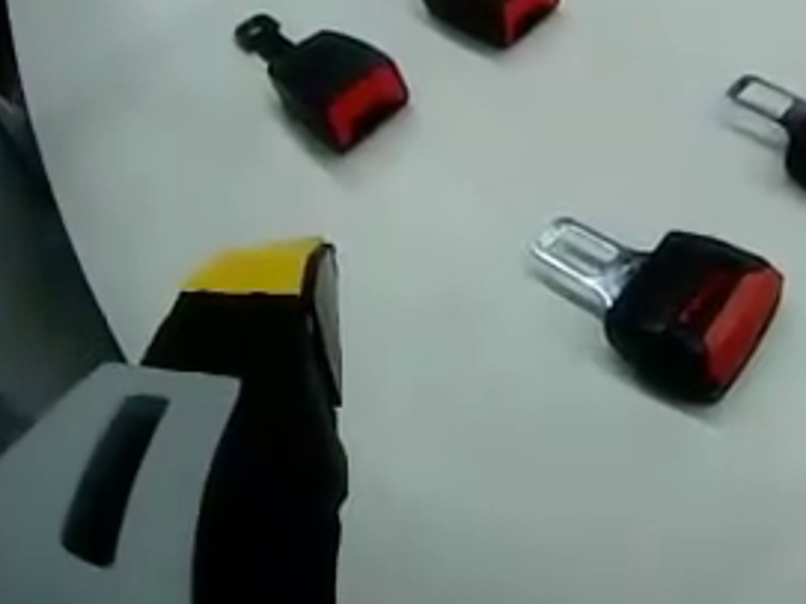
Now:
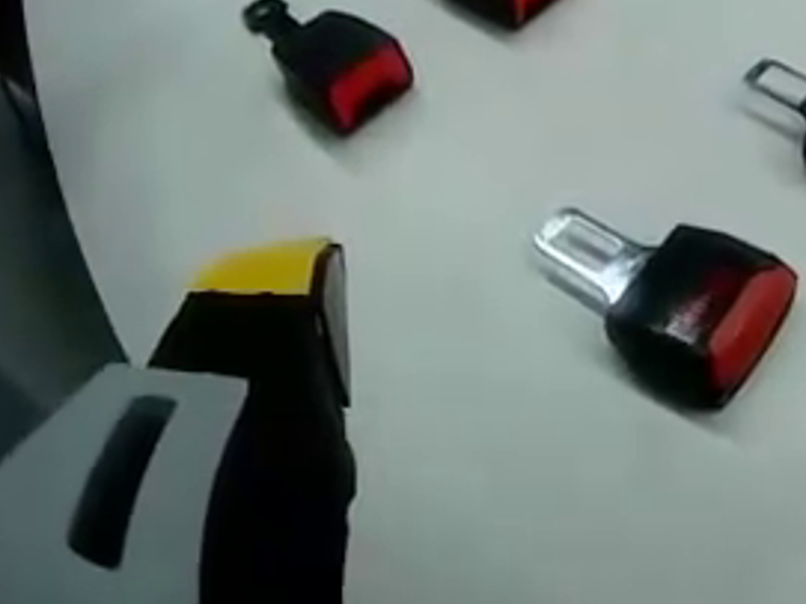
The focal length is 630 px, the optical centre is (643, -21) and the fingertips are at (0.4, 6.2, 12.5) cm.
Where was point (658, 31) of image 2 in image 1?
[642, 48]
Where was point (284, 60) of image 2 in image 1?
[279, 80]
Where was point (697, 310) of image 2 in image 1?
[692, 309]
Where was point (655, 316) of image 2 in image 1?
[652, 316]
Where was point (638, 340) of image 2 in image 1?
[636, 339]
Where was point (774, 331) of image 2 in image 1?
[763, 331]
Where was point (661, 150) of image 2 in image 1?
[647, 162]
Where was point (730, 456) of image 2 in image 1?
[721, 452]
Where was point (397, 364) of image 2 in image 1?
[393, 372]
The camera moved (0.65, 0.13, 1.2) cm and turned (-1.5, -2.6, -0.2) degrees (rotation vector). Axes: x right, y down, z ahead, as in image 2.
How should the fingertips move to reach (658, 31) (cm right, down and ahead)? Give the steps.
Same point in image 1: (642, 48)
Lens distortion: small
Corrected for the turn = (642, 48) rotated by (1.5, 2.6, 0.2) degrees = (670, 31)
Parallax in x = 670 − 658 = 12 px
Pixels from centre = 670 − 643 = 27 px
Depth = (focal length × move right − pixels from centre × move ahead) ÷ parallax = (630 × 0.65 − 27 × 1.2) ÷ 12 = (409.5 − 32.4) ÷ 12 = 377.1 ÷ 12 = 31.4 cm
Right of the camera = (x − centre x) × depth ÷ focal length = (658 − 643) × 31.4 ÷ 630 = 0.7 cm
Down from the camera = (y − centre y) × depth ÷ focal length = (31 − (-21)) × 31.4 ÷ 630 = 2.6 cm
Offset = (right, down, depth) − fingertips = (0.7, 2.6, 31.4) − (0.4, 6.2, 12.5) = (0.3, -3.6, 18.9) cm
Between the fingers? no
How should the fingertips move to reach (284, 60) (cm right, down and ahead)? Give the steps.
Same point in image 1: (279, 80)
Lens distortion: too large to triangulate
Estimated depth ≈ 27.4 cm
Right of the camera ≈ -17.8 cm
Down from the camera ≈ 4.1 cm
Offset = (right, down, depth) − fingertips = (-17.8, 4.1, 27.4) − (0.4, 6.2, 12.5) = (-18.2, -2.1, 14.9) cm
Between the fingers? no
